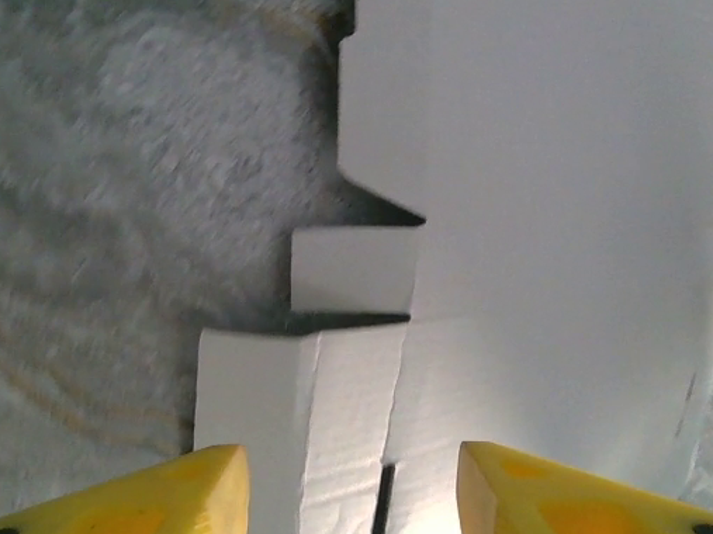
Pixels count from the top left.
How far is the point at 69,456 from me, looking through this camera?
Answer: 13.1cm or so.
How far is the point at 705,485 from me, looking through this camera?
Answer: 35.5cm or so.
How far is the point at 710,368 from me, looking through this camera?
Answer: 31.9cm or so.
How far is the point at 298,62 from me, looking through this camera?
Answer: 14.5cm or so.
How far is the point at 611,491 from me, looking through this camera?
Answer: 7.2cm or so.
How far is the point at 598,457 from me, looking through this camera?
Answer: 27.2cm or so.
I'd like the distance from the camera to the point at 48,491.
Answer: The camera is 12.9cm from the point at 48,491.
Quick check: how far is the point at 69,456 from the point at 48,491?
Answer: My estimate is 0.9cm.
